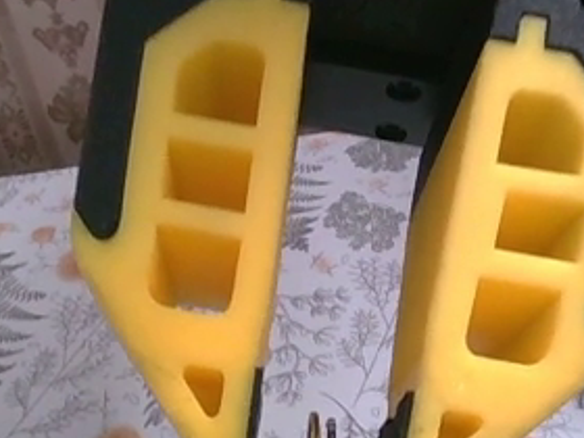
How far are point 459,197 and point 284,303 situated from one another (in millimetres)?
429

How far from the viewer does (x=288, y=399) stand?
1.520ft

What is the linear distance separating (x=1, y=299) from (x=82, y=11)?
0.26 meters

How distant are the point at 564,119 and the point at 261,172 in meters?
0.04

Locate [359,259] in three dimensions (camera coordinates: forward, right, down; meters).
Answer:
(0.551, 0.046, 0.027)

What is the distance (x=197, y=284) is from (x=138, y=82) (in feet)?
0.09

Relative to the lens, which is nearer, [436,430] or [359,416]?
[436,430]

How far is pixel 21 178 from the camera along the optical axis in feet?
2.29

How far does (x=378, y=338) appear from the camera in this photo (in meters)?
0.49

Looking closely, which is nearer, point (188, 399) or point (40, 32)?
point (188, 399)

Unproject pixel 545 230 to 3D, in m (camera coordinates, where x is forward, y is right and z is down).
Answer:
(0.107, 0.034, 0.002)

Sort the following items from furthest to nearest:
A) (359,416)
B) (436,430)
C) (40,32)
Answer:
1. (40,32)
2. (359,416)
3. (436,430)

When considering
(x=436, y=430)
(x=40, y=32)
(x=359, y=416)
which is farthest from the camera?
(x=40, y=32)

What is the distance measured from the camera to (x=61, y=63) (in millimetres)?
704

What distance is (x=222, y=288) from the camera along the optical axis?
11.2 centimetres

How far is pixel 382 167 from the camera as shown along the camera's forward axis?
63.5 centimetres

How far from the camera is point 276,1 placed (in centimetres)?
10.7

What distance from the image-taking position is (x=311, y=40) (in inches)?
5.63

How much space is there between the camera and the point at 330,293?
1.737 ft

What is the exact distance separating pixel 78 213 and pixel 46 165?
69.6 centimetres

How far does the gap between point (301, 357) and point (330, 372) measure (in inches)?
0.86

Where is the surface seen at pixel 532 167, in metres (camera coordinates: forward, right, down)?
(0.114, 0.034, -0.007)
